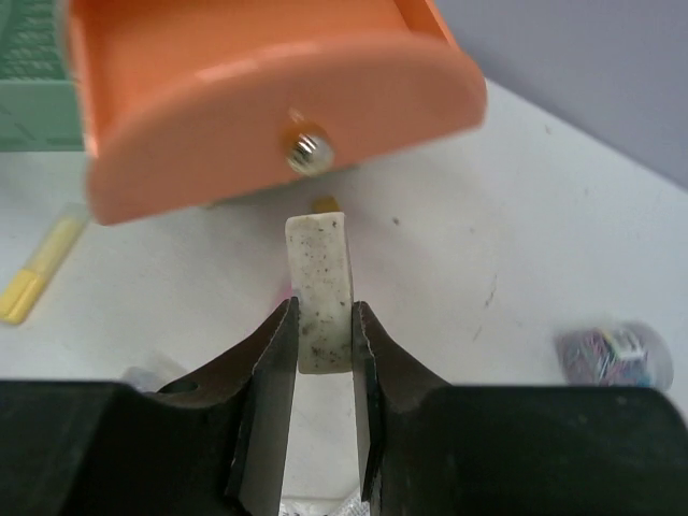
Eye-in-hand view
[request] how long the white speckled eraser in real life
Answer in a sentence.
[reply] From one end to the other, the white speckled eraser is roughly 61 mm.
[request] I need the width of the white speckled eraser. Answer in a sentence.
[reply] The real-world width of the white speckled eraser is close to 21 mm.
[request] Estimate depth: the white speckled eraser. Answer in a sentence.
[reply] The white speckled eraser is at a depth of 159 mm.
